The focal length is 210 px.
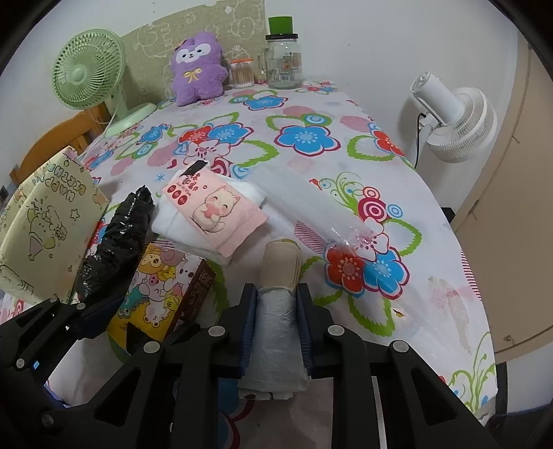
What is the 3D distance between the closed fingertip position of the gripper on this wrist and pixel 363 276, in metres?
0.06

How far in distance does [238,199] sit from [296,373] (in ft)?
0.37

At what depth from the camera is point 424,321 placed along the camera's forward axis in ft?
0.36

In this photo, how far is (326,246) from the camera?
0.503ft

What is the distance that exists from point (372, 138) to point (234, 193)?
0.22 metres

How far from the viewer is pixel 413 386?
43 mm

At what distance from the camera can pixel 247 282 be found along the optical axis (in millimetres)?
142

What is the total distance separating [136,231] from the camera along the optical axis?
0.15 meters

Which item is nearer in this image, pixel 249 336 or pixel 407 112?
pixel 249 336

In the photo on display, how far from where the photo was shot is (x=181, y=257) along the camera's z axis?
0.12 meters

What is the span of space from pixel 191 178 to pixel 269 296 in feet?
0.37

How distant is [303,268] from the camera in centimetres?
14.4

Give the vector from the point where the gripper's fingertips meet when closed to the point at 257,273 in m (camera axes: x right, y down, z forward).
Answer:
(-0.013, -0.011, 0.016)

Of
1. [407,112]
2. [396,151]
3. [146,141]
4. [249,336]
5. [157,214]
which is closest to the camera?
[249,336]

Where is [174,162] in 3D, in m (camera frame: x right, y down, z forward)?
(-0.131, -0.096, 0.243)

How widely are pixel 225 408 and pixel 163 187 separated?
0.22m

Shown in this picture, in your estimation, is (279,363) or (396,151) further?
(396,151)

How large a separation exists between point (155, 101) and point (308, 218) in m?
0.67

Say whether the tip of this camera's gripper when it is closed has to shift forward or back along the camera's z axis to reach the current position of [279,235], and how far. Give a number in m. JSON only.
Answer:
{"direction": "forward", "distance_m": 0.033}

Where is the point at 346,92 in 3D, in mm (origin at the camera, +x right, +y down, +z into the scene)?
(222, -447, 523)

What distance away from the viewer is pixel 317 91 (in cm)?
38.9

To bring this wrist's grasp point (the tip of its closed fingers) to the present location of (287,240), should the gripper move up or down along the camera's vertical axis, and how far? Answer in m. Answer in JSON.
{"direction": "up", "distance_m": 0.034}

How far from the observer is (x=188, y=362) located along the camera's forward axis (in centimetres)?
6.0

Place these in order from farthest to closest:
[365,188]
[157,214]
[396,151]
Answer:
[396,151], [365,188], [157,214]

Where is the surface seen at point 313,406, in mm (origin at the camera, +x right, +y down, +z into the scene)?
(22, 95, 90)

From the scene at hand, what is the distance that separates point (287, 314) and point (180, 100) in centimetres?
52.7

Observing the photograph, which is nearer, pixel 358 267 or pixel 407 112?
pixel 358 267
